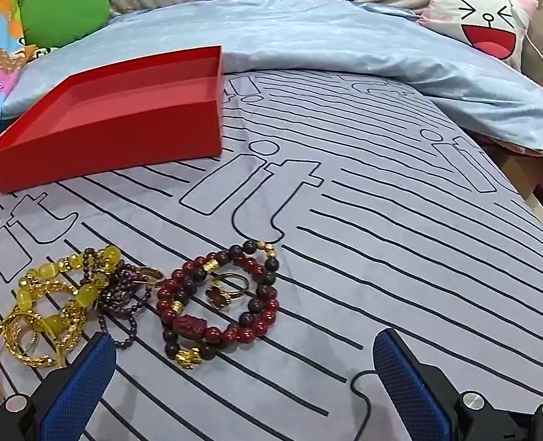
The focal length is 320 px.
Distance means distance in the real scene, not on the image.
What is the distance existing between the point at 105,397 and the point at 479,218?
10.57 inches

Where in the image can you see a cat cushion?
[486,18]

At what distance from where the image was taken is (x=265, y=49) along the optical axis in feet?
1.391

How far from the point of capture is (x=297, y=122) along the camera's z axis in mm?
310

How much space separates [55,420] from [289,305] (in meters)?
0.123

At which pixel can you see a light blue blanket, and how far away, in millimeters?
[347,34], 563 millimeters

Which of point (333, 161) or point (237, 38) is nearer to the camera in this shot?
point (333, 161)

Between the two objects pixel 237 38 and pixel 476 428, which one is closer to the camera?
pixel 476 428

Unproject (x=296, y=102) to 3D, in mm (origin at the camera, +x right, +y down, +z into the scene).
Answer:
(30, -135, 348)

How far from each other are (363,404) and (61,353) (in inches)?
5.99

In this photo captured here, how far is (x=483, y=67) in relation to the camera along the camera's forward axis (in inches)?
20.91

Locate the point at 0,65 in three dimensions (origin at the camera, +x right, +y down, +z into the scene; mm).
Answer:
(-609, -383, 472)

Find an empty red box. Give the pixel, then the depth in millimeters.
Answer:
[120, 127], 227 millimeters

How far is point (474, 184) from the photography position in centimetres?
23.8

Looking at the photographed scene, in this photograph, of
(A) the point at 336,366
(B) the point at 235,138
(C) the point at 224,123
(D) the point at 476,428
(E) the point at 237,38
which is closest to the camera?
(D) the point at 476,428

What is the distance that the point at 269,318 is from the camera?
0.487 ft

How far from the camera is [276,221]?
20.6 cm

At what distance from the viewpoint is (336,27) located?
2.011 feet

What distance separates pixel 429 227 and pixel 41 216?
30.0cm

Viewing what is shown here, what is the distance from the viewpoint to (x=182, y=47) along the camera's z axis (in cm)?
47.0
